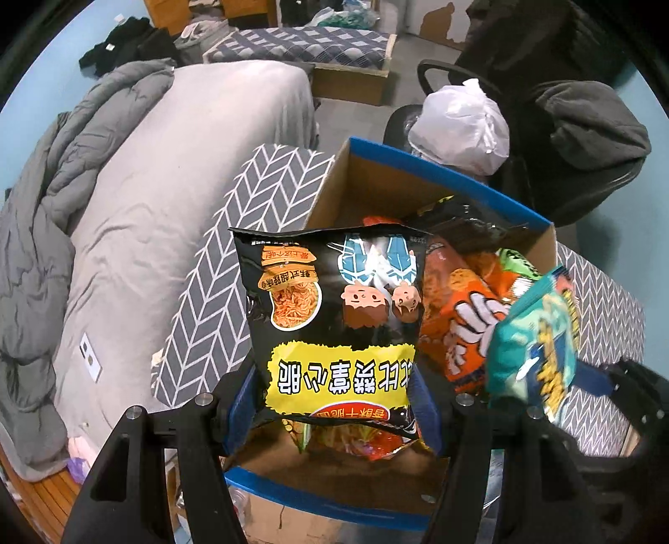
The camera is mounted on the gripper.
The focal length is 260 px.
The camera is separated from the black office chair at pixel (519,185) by 58 cm.
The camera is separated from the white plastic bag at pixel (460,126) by 44 cm.
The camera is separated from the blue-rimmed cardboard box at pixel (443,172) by 20 cm.
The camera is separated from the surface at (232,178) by 64 cm.
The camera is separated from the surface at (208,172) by 62 cm.
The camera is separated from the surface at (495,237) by 20 cm.
